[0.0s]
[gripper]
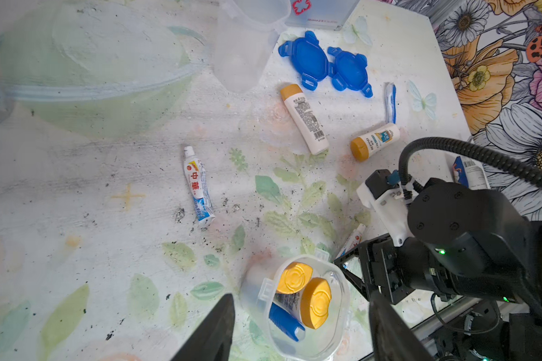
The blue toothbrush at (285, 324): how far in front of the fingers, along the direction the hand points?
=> ~80mm
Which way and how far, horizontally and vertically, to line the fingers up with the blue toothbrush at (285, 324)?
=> 19mm to the left / 137mm down
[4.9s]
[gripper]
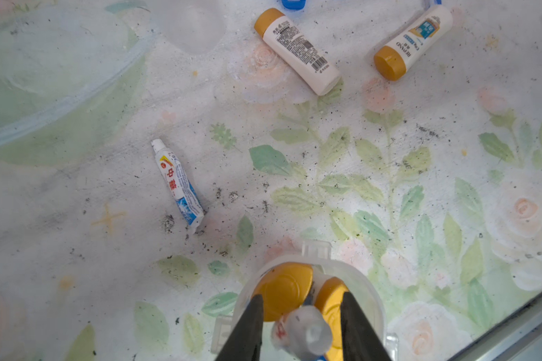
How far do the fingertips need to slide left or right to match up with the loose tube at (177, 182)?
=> 128mm to the left
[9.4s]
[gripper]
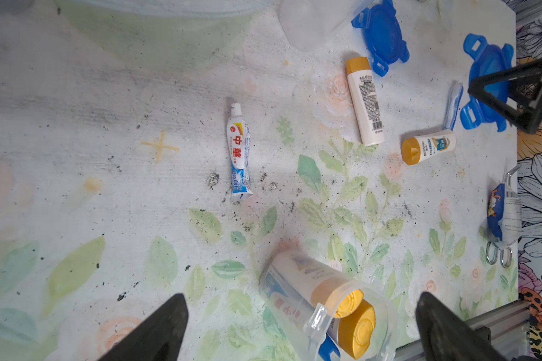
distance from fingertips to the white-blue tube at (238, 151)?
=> ~191mm
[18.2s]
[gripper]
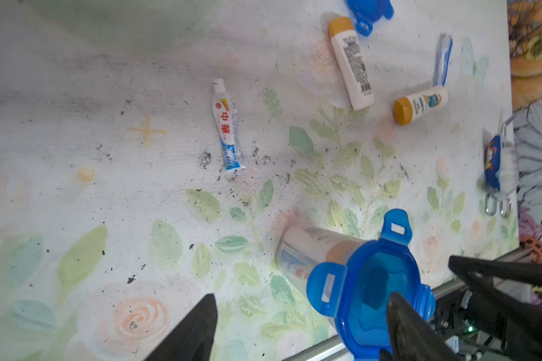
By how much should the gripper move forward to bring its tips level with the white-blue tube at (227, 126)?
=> ~187mm
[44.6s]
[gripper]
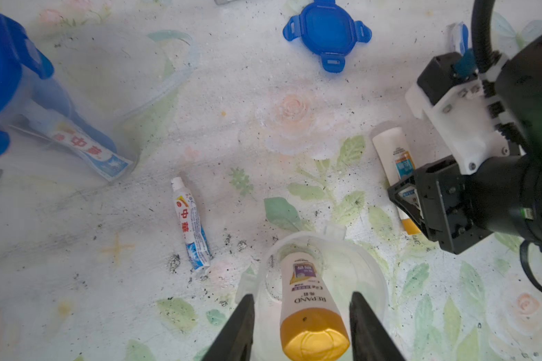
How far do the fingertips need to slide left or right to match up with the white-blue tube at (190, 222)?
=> 118mm to the left
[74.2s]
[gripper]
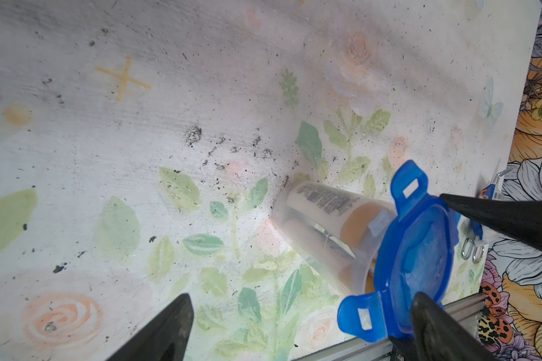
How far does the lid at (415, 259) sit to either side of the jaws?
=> 69mm to the right
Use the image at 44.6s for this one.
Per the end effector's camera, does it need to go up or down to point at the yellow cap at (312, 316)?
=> down
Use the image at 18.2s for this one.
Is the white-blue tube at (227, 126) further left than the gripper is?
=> yes
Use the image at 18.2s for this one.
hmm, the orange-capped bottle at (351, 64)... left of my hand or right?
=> right
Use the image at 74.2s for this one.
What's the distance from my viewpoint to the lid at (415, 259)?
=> ~145mm
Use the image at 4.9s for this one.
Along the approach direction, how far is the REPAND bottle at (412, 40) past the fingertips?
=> ~271mm
